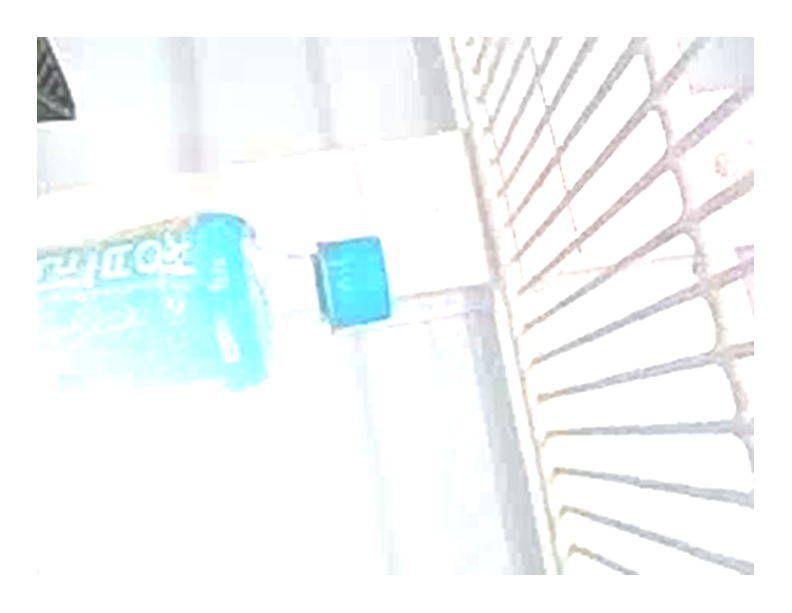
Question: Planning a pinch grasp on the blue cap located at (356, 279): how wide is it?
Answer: Around 2.7 cm.

